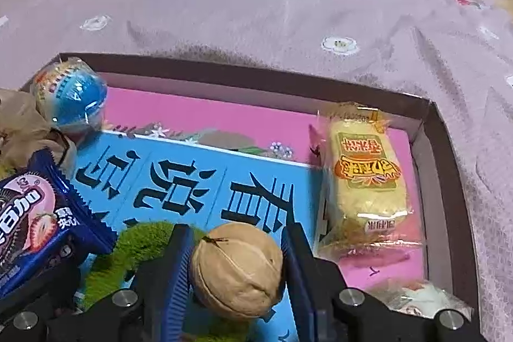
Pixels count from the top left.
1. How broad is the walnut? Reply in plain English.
Maybe 30 millimeters.
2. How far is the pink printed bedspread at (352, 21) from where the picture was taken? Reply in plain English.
About 341 millimeters from the camera.
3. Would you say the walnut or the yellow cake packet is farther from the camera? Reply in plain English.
The yellow cake packet, it's more distant.
